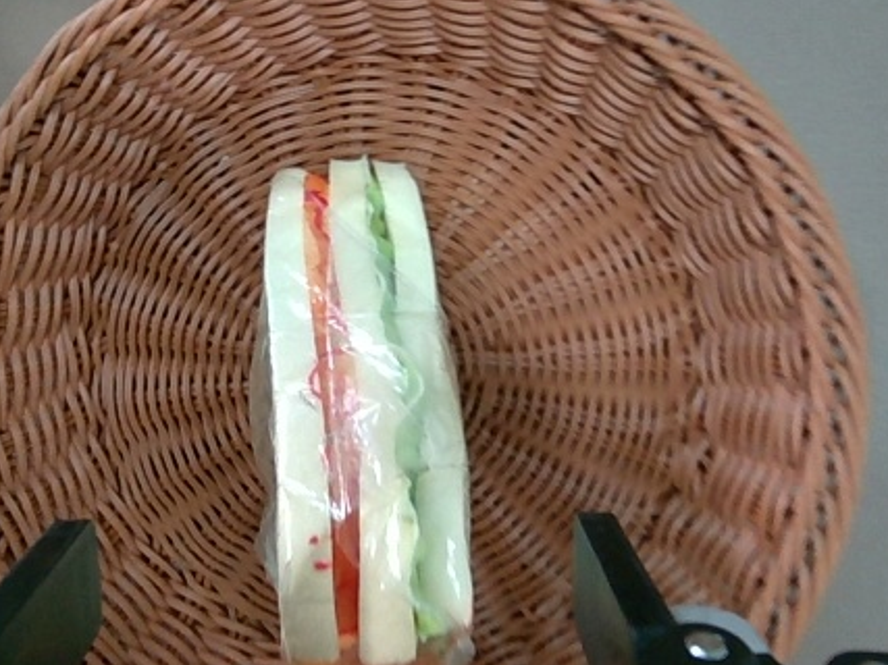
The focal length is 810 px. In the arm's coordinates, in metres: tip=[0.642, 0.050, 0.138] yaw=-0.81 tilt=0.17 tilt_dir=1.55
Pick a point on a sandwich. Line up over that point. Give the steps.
Sandwich: at (373, 574)
Where the gripper would land: (357, 437)
Gap right in the image ~ 0.006 m
Gap up in the image ~ -0.025 m
Image right, in the arm's axes = (cos(yaw), sin(yaw)) = (cos(-0.81), sin(-0.81)) = (0.689, -0.724)
Image up, in the arm's axes = (-sin(yaw), cos(yaw)) = (0.724, 0.689)
Move = gap right * image right + gap up * image up = 0.006 * (0.689, -0.724) + (-0.025) * (0.724, 0.689) = (-0.014, -0.022) m
New position = tip + move = (0.642, 0.050) + (-0.014, -0.022) = (0.628, 0.028) m
Distance to move = sqrt((-0.014)**2 + (-0.022)**2) = 0.026 m
Lined up before the move (within 0.02 m)? 0.026 >= 0.02, so no
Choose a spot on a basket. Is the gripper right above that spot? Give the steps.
Basket: at (649, 298)
Where the gripper would land: (357, 437)
Gap right in the image ~ 0.088 m
Gap up in the image ~ 0.023 m
Image right, in the arm's axes = (cos(yaw), sin(yaw)) = (cos(-0.81), sin(-0.81)) = (0.689, -0.724)
Image up, in the arm's axes = (-sin(yaw), cos(yaw)) = (0.724, 0.689)
Move = gap right * image right + gap up * image up = 0.088 * (0.689, -0.724) + 0.023 * (0.724, 0.689) = (0.077, -0.048) m
New position = tip + move = (0.642, 0.050) + (0.077, -0.048) = (0.719, 0.002) m
Distance to move = sqrt(0.077**2 + (-0.048)**2) = 0.091 m
Lined up (within 0.02 m)? 0.091 >= 0.02, so no
